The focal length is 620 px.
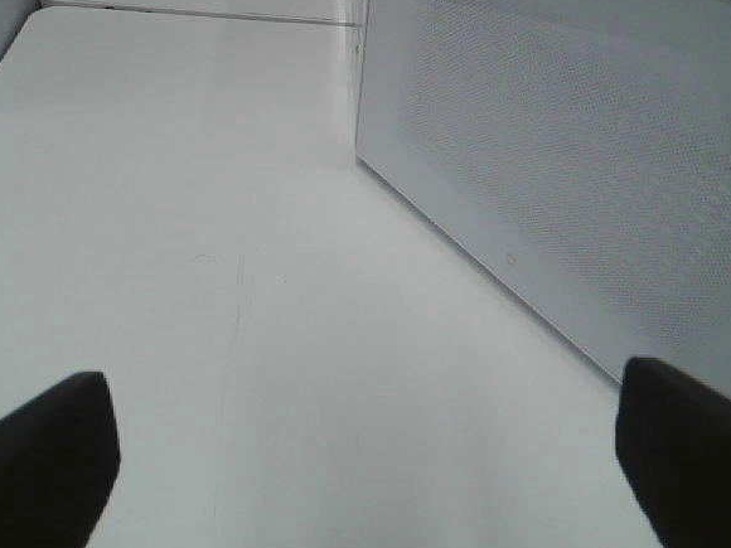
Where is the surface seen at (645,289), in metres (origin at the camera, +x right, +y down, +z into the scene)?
(0.163, 0.009, 0.362)

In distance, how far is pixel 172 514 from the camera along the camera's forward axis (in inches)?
14.04

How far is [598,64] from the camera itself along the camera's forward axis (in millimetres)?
322

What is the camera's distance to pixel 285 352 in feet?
1.402

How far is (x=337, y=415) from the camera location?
15.77 inches

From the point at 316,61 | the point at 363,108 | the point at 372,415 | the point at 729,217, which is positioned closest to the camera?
the point at 729,217

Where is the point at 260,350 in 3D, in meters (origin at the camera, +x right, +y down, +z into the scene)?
(-0.072, 0.052, 0.427)

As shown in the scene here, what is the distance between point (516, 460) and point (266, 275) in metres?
0.218

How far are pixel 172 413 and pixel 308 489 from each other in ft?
0.323

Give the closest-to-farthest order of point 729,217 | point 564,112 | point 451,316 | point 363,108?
1. point 729,217
2. point 564,112
3. point 451,316
4. point 363,108

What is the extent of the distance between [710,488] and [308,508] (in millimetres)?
300

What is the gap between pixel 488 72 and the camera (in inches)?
15.03

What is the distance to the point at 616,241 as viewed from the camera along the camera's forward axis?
0.363m

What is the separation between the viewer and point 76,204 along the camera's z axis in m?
0.500

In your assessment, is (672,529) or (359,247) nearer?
(672,529)

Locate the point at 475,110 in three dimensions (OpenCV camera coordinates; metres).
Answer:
(0.072, -0.108, 0.405)

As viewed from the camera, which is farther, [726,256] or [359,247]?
[359,247]

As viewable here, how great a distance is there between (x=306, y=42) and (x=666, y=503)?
64.4cm

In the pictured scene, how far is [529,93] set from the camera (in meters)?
0.364

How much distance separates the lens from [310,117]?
0.590 meters

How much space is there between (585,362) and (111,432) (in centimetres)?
38.0

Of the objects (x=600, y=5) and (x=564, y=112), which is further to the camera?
(x=564, y=112)

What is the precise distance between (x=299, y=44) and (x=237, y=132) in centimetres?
15.9
